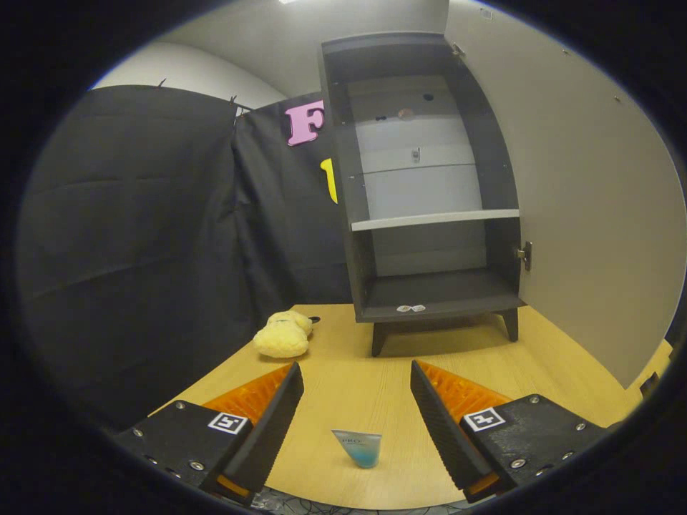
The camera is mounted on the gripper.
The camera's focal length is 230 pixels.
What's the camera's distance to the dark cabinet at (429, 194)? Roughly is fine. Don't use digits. Six hundred thirty-four millimetres
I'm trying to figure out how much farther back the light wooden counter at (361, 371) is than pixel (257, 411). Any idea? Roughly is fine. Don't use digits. Three hundred forty-two millimetres
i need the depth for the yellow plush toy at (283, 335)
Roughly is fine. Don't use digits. Four hundred eighty-six millimetres
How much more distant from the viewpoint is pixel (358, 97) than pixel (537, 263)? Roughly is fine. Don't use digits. Three hundred four millimetres
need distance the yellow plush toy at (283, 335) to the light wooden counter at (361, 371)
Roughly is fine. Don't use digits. One hundred ninety-six millimetres
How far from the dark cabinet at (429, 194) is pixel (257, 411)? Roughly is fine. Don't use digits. Six hundred ninety-eight millimetres
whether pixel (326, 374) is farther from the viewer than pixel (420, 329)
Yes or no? No
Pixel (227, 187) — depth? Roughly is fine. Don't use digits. Nine hundred forty-six millimetres
